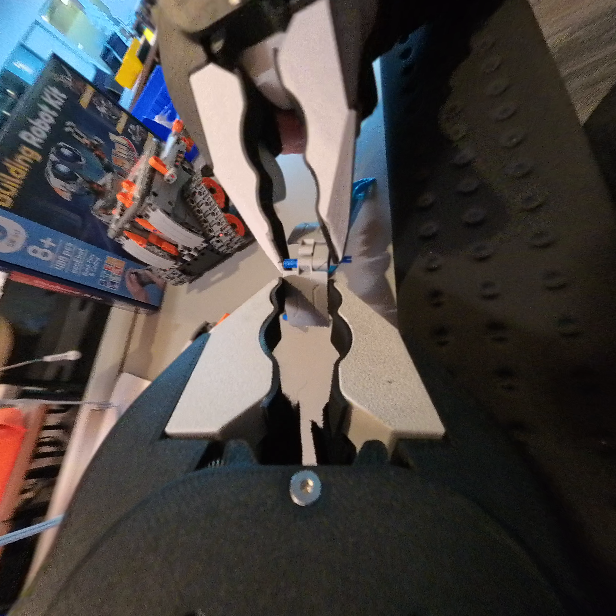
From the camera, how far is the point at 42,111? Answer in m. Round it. 0.35 m
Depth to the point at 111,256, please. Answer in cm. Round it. 39 cm
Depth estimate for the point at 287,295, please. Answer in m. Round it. 0.14 m
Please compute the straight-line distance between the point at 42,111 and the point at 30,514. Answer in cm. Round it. 198 cm
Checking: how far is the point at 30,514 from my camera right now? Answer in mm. 1333 mm
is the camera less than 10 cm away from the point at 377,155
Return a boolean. False
